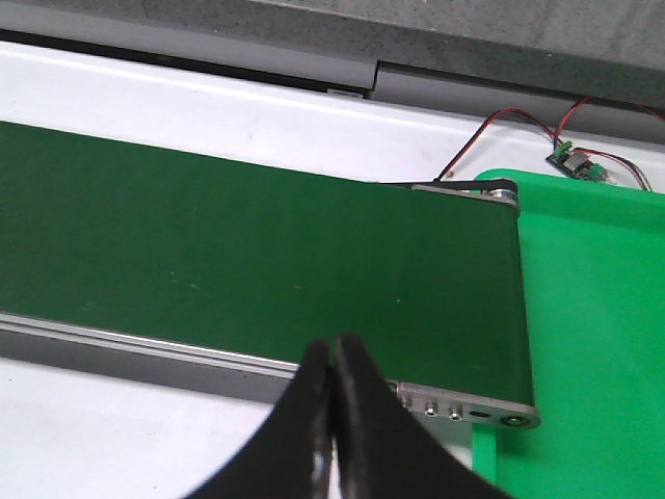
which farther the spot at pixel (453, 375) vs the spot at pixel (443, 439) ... the spot at pixel (443, 439)
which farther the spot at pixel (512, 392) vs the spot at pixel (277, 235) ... the spot at pixel (277, 235)
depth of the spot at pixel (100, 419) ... 0.323 m
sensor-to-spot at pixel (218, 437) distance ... 0.323 m
